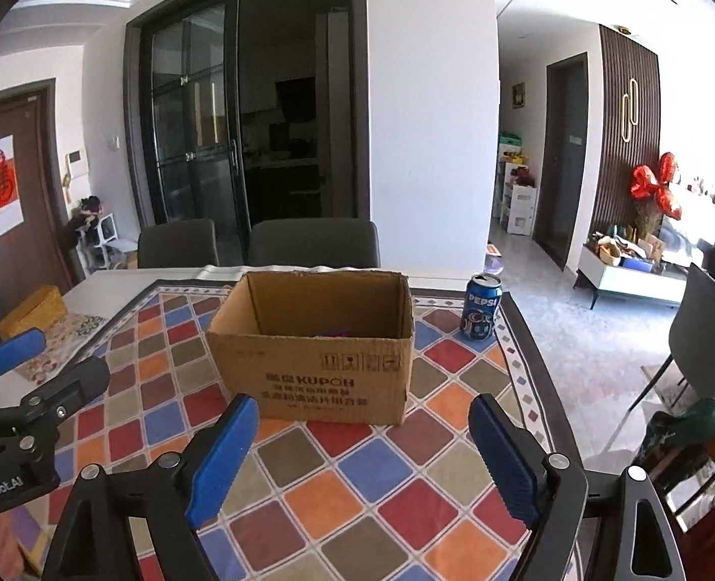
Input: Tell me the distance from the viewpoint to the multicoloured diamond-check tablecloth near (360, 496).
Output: 11.3 in
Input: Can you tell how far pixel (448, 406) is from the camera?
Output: 15.7 in
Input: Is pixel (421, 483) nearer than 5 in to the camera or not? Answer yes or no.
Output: no
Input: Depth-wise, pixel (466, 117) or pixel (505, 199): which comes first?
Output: pixel (466, 117)
